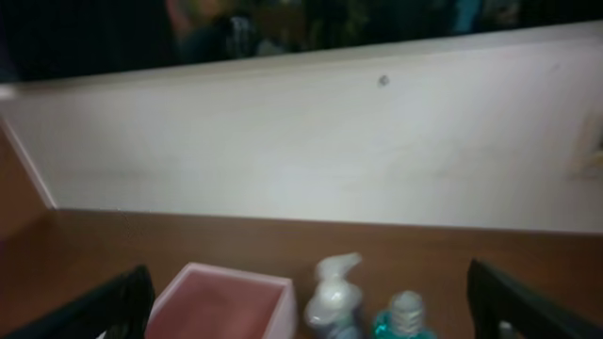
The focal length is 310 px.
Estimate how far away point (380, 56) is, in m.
0.570
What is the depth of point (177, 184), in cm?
82.9
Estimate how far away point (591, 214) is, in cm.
59.7
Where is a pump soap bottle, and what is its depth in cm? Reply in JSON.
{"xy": [334, 312], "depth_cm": 39.8}
